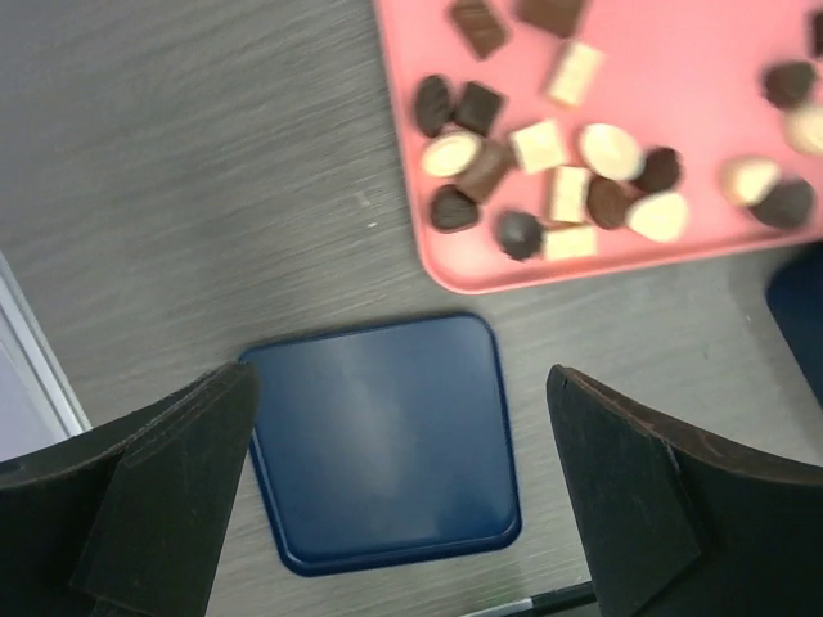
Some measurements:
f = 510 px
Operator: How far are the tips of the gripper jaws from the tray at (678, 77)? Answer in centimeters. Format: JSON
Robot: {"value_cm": 28.1}
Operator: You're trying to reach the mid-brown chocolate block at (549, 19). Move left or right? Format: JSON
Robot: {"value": "right"}
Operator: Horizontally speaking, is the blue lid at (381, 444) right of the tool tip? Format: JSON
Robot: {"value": false}
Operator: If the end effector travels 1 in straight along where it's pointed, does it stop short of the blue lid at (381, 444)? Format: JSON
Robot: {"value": true}
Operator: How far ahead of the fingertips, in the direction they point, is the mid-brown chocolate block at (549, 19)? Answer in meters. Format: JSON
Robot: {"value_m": 0.233}
